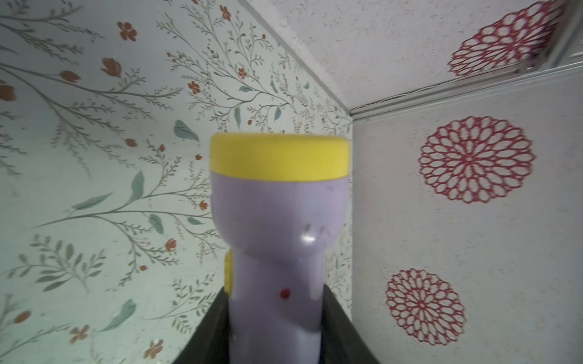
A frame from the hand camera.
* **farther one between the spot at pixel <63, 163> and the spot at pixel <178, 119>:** the spot at pixel <178, 119>
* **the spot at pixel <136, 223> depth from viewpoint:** 19.2 centimetres
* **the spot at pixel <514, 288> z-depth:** 44.5 centimetres
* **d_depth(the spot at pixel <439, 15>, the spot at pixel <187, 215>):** 13.4 centimetres
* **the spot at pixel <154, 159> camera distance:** 20.7 centimetres
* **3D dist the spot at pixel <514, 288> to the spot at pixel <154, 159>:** 72.5 centimetres
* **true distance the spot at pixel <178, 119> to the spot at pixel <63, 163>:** 10.2 centimetres
